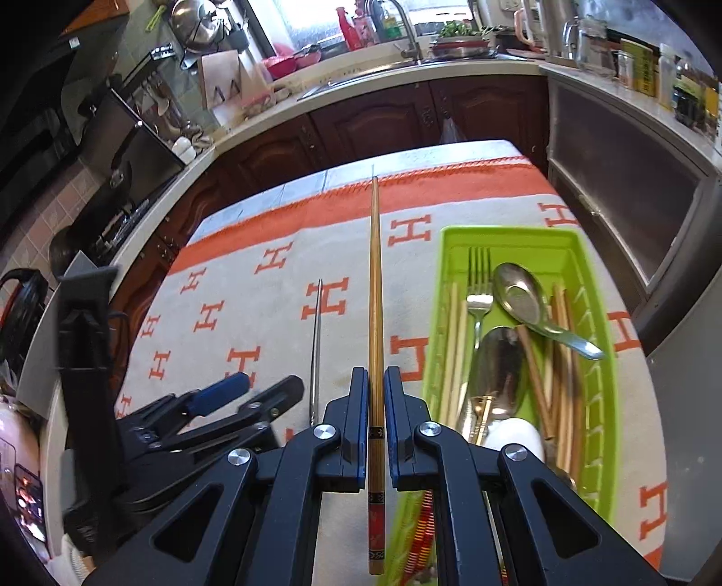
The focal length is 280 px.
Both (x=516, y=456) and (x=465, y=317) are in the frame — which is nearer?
(x=516, y=456)

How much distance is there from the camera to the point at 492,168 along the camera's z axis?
0.326 m

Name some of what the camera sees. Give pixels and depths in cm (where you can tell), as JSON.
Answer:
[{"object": "wooden chopstick", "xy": [375, 289]}, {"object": "green tray", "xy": [593, 314], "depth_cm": 14.6}, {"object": "spoon", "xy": [519, 293], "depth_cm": 19.5}]

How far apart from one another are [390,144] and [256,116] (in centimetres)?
58.8

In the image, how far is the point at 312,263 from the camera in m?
0.306

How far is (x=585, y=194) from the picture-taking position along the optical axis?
1.739ft

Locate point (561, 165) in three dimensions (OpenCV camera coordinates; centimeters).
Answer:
(57.4, -44.2, 61.3)

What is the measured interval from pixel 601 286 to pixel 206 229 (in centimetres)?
66.4

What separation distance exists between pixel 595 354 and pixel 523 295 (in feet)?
0.279

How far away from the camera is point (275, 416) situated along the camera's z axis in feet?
0.487

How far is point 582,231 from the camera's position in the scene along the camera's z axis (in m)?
0.227

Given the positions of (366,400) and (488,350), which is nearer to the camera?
(366,400)

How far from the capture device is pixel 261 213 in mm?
439

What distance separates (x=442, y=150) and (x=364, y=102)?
44.6 centimetres

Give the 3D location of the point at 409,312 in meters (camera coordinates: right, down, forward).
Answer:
(0.030, 0.002, 0.233)

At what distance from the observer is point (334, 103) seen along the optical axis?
64.4 cm

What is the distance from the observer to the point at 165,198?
1.740 ft

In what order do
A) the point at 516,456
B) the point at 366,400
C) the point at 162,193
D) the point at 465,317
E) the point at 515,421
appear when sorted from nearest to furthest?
the point at 516,456
the point at 366,400
the point at 515,421
the point at 465,317
the point at 162,193
